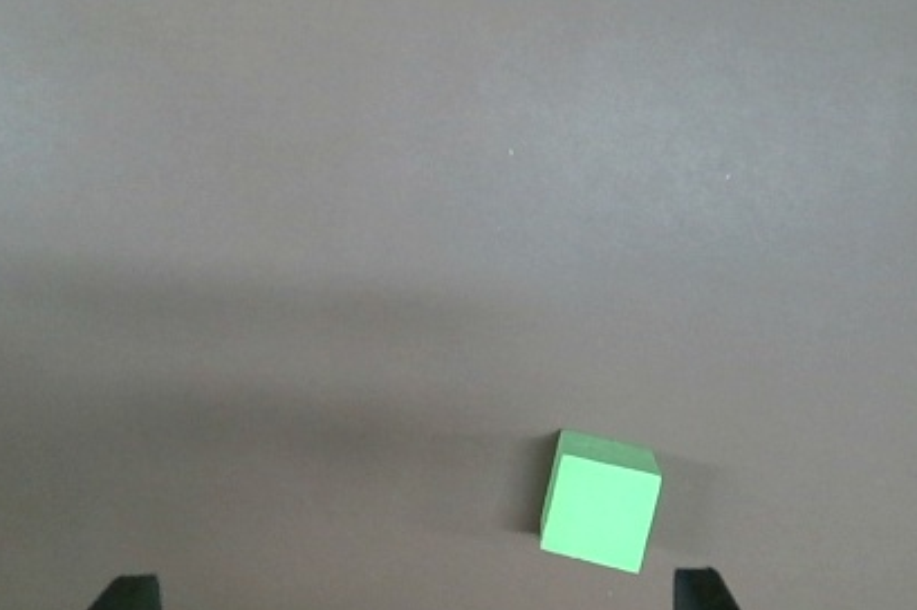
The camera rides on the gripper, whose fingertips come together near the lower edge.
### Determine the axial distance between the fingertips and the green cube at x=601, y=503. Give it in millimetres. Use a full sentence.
Moving straight along its axis, the tool tip reaches the level of the green cube at x=601, y=503 after 331mm.

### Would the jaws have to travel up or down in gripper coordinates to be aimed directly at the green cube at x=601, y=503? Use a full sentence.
In the end effector's frame, pointing straight at the green cube at x=601, y=503 requires the gripper to move down.

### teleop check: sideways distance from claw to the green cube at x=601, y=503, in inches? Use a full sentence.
For the fingers to line up with the green cube at x=601, y=503, the hand should shift 3.4in right.

